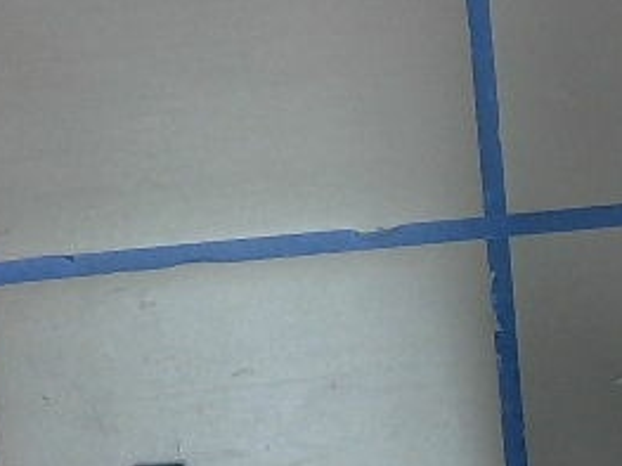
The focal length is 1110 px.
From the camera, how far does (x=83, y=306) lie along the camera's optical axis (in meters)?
0.501

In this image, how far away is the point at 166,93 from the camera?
19.15 inches

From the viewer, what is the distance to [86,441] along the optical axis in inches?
19.97

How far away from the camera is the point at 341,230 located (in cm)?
48.4

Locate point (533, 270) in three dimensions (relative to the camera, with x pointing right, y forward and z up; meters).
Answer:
(0.097, 0.475, -0.017)

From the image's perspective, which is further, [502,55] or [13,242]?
[13,242]

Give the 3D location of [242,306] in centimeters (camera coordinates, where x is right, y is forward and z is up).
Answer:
(-2.9, 49.2, -3.2)

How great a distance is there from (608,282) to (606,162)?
0.173 ft

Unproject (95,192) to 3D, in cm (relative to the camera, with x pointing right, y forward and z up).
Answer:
(-9.2, 49.5, 1.8)

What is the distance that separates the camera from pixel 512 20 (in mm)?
465

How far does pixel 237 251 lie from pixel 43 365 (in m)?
0.100

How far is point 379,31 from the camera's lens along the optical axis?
1.550 ft

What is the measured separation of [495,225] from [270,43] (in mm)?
124

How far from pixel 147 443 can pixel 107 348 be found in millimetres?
46

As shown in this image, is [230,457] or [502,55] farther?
[230,457]

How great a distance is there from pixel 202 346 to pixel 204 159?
0.082 meters

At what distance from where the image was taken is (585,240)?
47.1 cm

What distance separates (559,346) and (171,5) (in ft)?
0.732

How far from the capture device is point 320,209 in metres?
0.484

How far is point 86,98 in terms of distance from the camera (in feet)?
1.609
